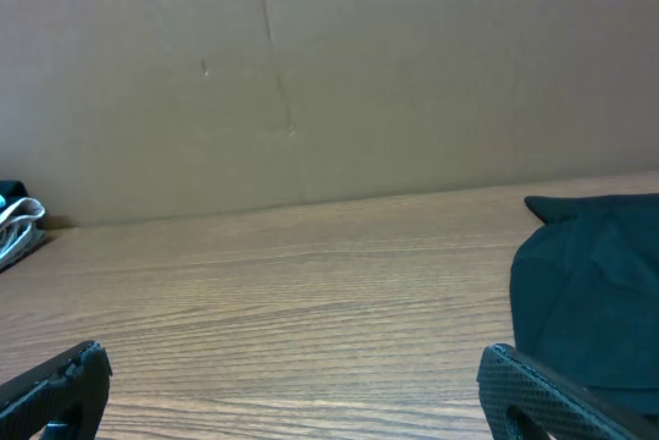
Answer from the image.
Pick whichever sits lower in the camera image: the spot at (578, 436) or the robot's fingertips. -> the spot at (578, 436)
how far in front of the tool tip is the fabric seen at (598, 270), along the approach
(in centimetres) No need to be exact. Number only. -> 24
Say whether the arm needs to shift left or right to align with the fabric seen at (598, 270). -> right
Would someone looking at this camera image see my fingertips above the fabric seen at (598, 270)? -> no
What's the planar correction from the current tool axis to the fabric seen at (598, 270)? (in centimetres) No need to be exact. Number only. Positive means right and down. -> [28, 12]
